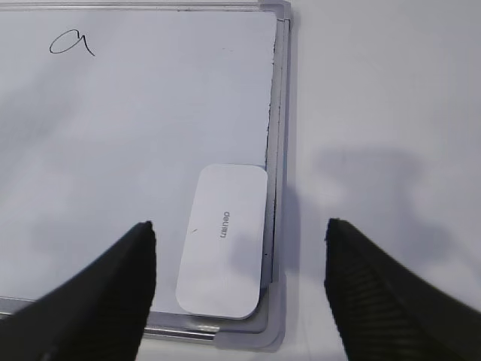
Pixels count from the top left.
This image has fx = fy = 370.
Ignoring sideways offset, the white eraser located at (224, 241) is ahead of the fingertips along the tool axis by 142 mm.
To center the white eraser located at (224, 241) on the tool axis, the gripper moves 9 mm to the left and 101 mm down.
